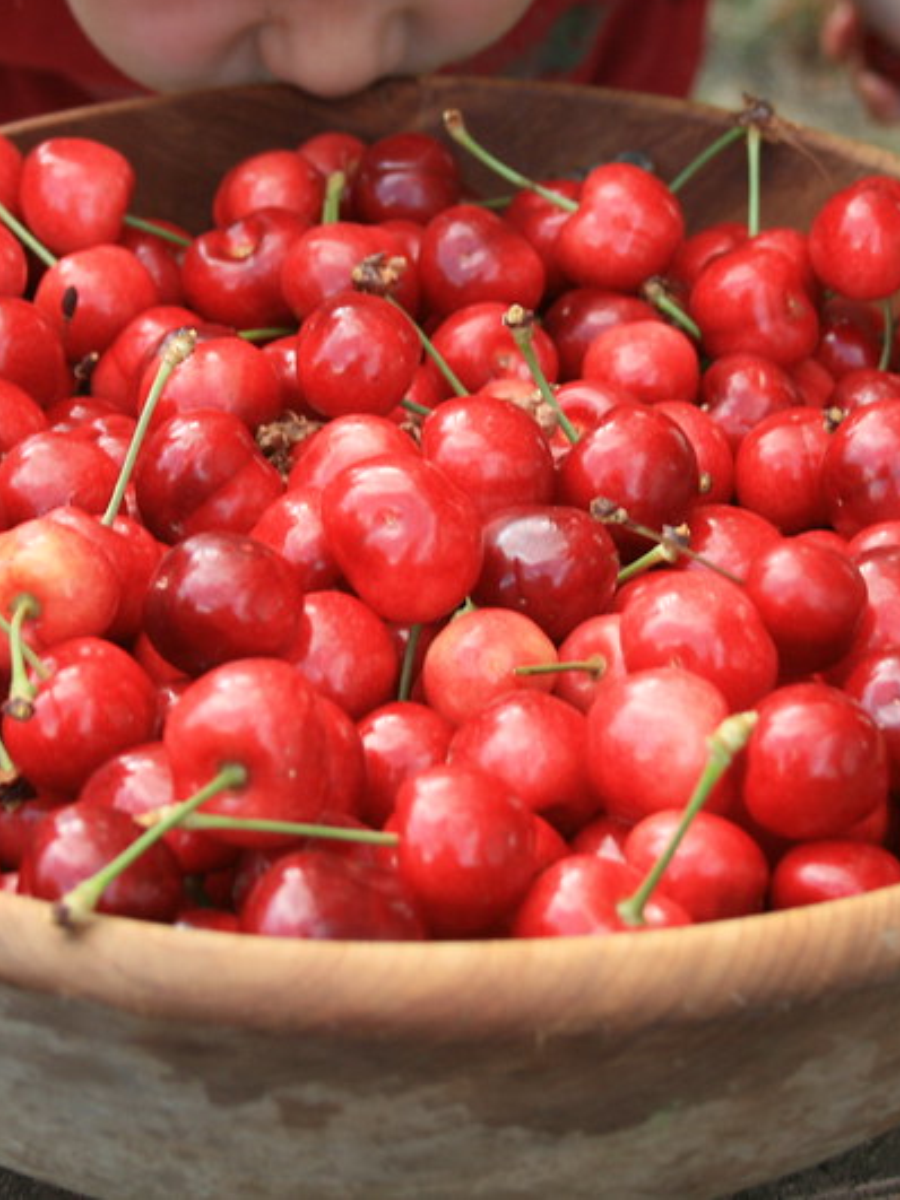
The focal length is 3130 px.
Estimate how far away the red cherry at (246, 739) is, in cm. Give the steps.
Opposite edges: (161, 738), (330, 738)
Real size ≈ 2.5 cm
Apparent size = 330 − 161 = 169 px
Distance from the camera = focal length × real size ÷ apparent size = 3130 × 2.5 ÷ 169 = 46.3 cm
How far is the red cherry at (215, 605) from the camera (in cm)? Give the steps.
Opposite edges: (144, 607), (304, 607)
Real size ≈ 2.5 cm
Apparent size = 304 − 144 = 160 px
Distance from the camera = focal length × real size ÷ apparent size = 3130 × 2.5 ÷ 160 = 48.9 cm
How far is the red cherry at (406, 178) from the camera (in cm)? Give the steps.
Opposite edges: (348, 183), (464, 183)
Real size ≈ 2.3 cm
Apparent size = 464 − 348 = 116 px
Distance from the camera = focal length × real size ÷ apparent size = 3130 × 2.3 ÷ 116 = 62.1 cm
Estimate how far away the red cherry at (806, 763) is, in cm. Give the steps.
Opposite edges: (810, 682), (810, 842)
Real size ≈ 2.4 cm
Apparent size = 842 − 682 = 160 px
Distance from the camera = focal length × real size ÷ apparent size = 3130 × 2.4 ÷ 160 = 47.0 cm
